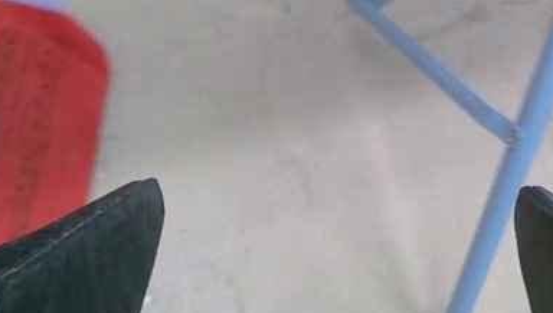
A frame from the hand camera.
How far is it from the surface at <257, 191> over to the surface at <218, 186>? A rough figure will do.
Roughly 2 centimeters.

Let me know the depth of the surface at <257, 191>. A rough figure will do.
Roughly 36 centimeters.

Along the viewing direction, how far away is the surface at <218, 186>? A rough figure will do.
Roughly 35 centimeters.

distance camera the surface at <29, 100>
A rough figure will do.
Roughly 32 centimeters.

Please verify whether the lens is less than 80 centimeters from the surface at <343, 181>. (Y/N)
Y.

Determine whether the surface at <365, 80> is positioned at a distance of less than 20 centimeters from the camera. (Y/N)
N.

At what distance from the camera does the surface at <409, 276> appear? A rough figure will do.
Roughly 38 centimeters.

